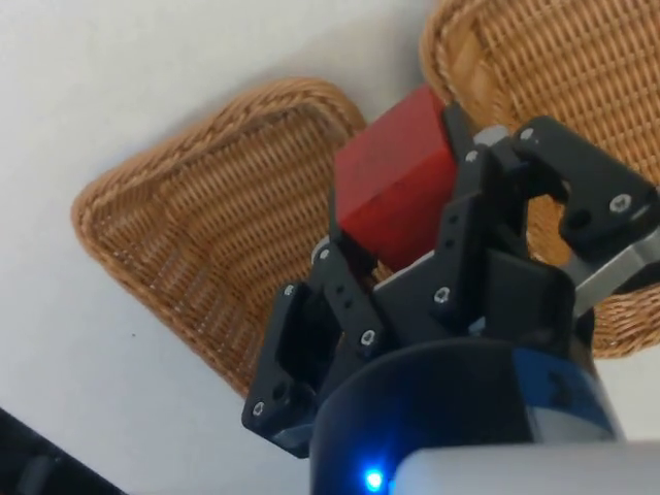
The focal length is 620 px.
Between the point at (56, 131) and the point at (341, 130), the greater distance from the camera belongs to the point at (56, 131).
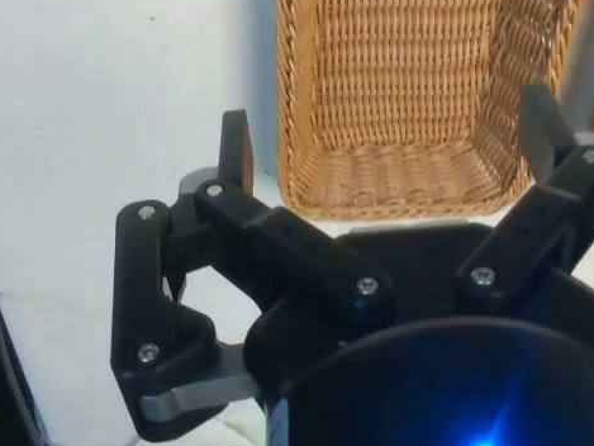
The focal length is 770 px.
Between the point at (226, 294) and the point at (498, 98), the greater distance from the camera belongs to the point at (226, 294).
